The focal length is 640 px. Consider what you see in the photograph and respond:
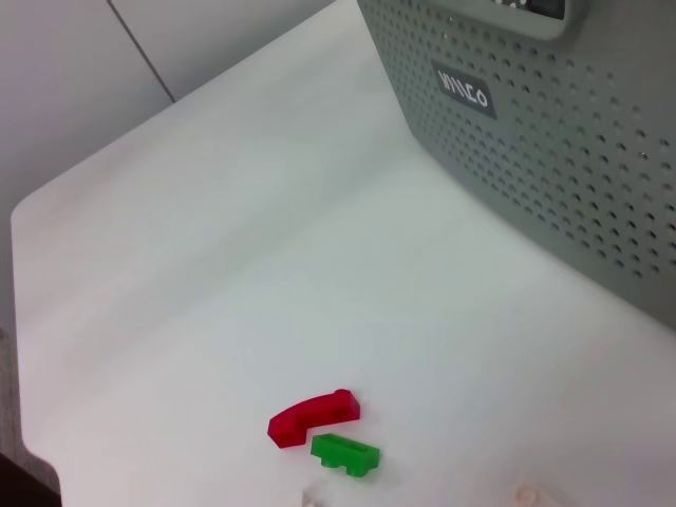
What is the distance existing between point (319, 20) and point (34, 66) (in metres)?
0.333

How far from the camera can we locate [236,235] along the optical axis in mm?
514

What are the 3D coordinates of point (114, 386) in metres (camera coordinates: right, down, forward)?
(-0.159, 0.089, 0.445)

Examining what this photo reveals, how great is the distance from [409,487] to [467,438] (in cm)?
3.6

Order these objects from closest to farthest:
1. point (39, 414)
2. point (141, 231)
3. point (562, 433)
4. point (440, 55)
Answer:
point (562, 433) → point (440, 55) → point (39, 414) → point (141, 231)

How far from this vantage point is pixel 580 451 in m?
0.284

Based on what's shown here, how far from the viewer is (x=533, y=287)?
0.357 meters

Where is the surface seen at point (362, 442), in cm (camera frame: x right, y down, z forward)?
(0.9, 9.6, 33.2)

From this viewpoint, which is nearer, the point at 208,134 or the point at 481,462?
the point at 481,462

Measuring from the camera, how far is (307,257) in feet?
1.498

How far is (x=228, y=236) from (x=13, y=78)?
412mm

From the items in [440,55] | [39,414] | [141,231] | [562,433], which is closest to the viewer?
[562,433]

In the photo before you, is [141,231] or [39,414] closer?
[39,414]

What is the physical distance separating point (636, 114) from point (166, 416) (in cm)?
31.5

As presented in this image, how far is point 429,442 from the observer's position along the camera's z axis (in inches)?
12.46

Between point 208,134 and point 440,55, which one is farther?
point 208,134

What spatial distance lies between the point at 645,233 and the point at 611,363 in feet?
0.238

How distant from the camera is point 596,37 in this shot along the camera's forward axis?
0.219 m

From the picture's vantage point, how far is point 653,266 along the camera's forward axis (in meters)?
0.278

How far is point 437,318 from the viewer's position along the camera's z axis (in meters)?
0.369

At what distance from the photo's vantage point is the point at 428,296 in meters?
0.384

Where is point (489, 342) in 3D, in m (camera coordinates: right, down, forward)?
(0.078, 0.046, 0.343)

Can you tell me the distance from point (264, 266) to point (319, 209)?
6.3 cm
